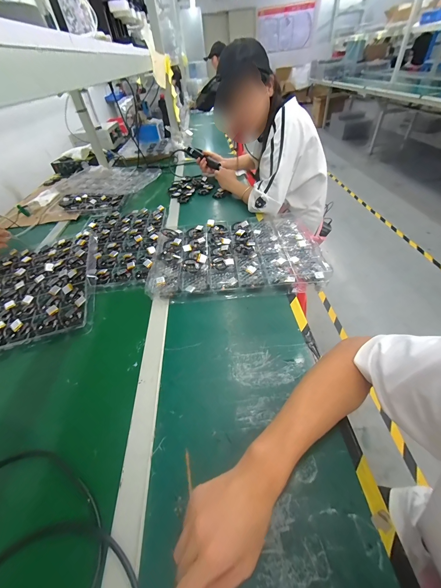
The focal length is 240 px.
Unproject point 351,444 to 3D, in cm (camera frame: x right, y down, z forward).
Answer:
(18.7, 21.6, 34.3)

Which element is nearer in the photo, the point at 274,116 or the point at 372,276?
the point at 274,116

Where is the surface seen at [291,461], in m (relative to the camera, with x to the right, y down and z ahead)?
(0.086, 0.205, 0.294)

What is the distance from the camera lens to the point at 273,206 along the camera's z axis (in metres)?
0.84

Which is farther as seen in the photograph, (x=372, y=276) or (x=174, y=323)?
(x=372, y=276)

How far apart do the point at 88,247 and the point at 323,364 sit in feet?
2.41

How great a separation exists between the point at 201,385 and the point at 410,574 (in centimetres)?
32.3

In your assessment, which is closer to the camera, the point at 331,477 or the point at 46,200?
the point at 331,477

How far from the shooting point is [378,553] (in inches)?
10.58

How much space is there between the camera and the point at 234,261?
2.039 ft

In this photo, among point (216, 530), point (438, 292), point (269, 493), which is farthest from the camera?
point (438, 292)

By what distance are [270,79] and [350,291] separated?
149.9 cm

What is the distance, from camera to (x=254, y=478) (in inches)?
11.16

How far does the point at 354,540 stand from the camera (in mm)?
278

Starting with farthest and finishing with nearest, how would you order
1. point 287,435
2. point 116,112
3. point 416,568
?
point 116,112
point 416,568
point 287,435

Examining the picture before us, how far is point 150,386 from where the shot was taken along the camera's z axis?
429 mm

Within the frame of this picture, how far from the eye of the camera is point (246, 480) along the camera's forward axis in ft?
0.92

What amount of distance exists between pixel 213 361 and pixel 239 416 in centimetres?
11.0

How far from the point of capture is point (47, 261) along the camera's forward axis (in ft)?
2.36

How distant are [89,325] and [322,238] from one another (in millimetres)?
967

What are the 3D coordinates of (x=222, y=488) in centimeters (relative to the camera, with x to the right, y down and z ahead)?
(0.3, 22.3, 27.5)

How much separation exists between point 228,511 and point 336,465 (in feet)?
0.54

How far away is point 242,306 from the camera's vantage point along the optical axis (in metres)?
0.55
